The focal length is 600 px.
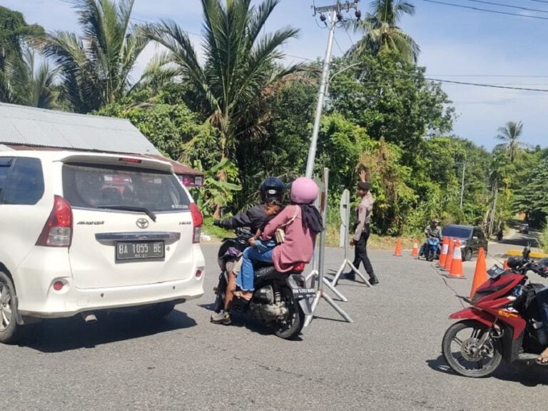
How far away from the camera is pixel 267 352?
5920 mm

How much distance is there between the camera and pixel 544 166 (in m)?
52.8

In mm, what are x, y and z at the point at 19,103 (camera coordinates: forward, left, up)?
(33960, 14065, 5673)

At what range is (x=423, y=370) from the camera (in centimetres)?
553

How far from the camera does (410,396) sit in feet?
15.7

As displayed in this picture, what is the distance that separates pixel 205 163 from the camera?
24.7m

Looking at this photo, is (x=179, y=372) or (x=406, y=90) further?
(x=406, y=90)

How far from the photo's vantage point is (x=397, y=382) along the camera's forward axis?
5.13m

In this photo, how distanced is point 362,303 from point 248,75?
16.6 metres

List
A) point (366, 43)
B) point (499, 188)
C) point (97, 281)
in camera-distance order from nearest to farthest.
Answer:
1. point (97, 281)
2. point (366, 43)
3. point (499, 188)

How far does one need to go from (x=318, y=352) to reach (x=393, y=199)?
22662mm

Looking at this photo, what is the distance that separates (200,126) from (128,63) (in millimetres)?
6659

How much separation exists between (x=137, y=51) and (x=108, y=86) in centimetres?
216

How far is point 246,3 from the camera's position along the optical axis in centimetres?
2278

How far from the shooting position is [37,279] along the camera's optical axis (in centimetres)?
529

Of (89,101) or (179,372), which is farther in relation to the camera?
(89,101)

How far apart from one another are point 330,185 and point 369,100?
555cm

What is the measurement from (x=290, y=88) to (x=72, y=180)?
70.8 ft

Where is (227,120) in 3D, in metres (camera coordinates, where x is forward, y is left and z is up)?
(24.85, 1.89, 3.48)

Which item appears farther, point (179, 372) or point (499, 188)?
point (499, 188)

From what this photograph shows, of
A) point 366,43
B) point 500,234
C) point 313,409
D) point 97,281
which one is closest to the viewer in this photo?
point 313,409

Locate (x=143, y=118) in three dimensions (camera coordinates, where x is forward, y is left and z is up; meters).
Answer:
(24.96, 5.37, 3.56)

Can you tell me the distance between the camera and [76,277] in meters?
5.37
